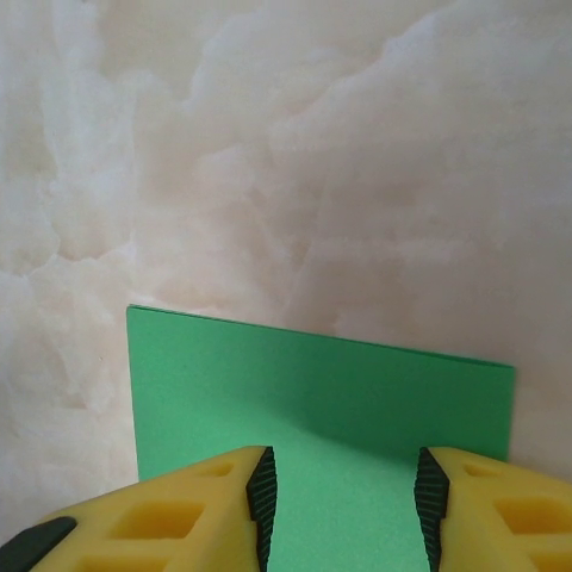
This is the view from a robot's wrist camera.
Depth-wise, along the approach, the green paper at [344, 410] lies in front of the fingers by 1 cm.
